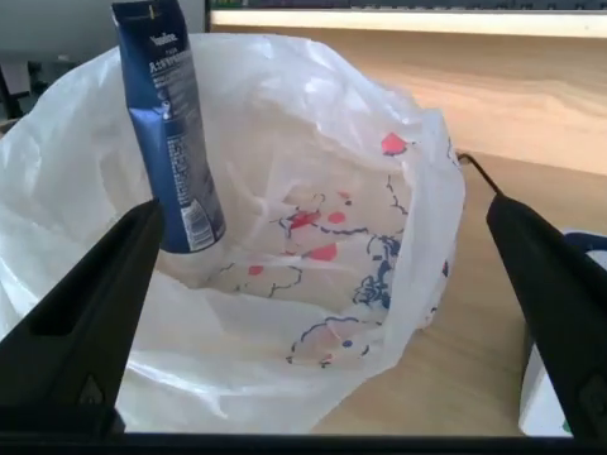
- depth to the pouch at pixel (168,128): 26 centimeters.
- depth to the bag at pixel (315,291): 31 centimeters.
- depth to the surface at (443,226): 25 centimeters.
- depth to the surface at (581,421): 8 centimeters.
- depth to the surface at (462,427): 22 centimeters.
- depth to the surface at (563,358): 9 centimeters.
